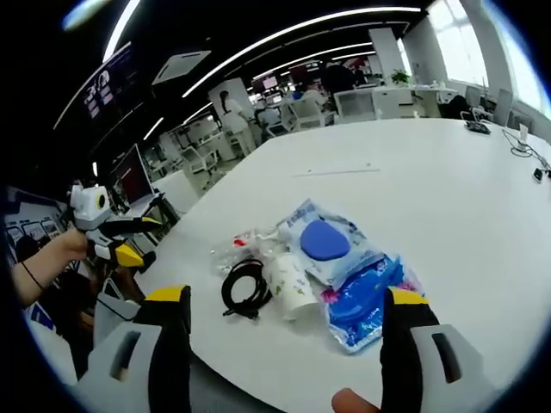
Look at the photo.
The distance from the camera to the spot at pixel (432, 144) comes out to 18 inches.
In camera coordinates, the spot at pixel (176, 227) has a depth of 26 inches.
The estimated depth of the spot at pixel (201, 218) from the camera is 25 inches.
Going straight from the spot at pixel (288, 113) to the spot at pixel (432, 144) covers 115 inches.
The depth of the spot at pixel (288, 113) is 115 inches.
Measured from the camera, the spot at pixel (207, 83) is 167 inches away.
